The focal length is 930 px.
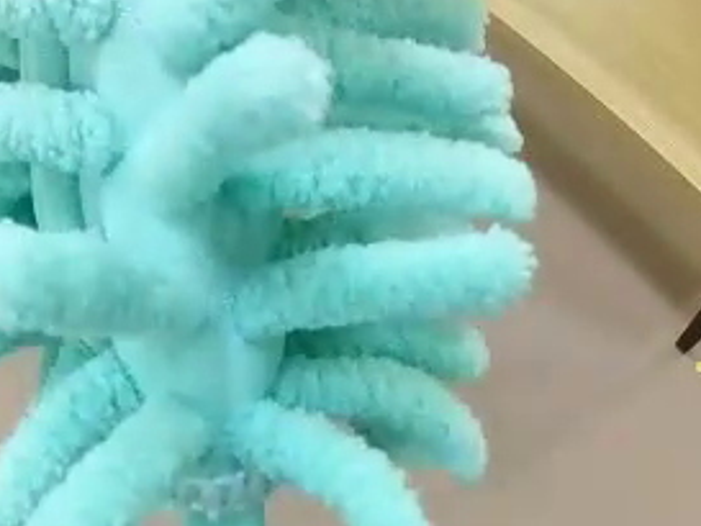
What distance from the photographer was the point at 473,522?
60.9 centimetres

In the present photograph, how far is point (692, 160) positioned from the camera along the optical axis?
1.746ft

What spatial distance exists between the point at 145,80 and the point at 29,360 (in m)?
0.64

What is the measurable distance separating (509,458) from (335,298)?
561mm

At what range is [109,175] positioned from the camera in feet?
0.28

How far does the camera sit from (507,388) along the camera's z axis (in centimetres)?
64.8

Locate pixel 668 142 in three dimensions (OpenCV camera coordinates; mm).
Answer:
(193, -76, 538)

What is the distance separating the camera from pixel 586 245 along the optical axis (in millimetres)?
691

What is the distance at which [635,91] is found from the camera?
21.82 inches

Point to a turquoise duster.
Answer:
(173, 139)

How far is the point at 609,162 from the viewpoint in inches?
28.32

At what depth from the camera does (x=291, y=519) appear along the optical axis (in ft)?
2.02

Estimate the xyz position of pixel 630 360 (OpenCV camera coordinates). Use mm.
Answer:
(205, 66, 651)
